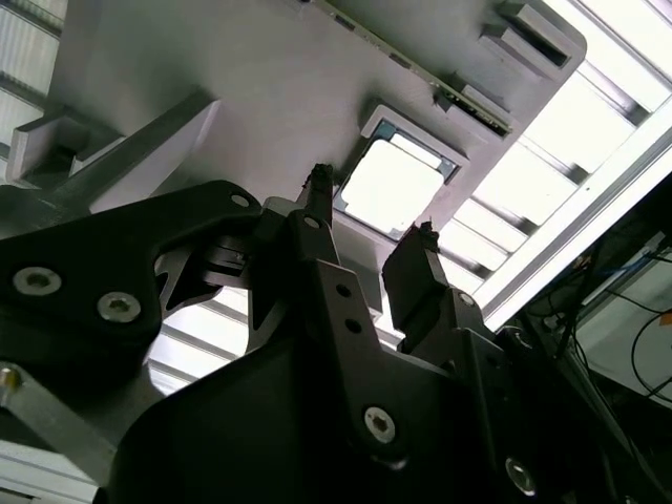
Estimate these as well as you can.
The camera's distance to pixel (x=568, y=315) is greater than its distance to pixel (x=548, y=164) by 850 millimeters.
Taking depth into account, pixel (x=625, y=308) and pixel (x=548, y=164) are 1198 millimeters apart.
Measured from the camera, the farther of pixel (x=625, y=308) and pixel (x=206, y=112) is pixel (x=625, y=308).
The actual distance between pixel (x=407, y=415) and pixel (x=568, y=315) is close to 1185 millimeters.
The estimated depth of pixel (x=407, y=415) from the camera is 72 millimeters.
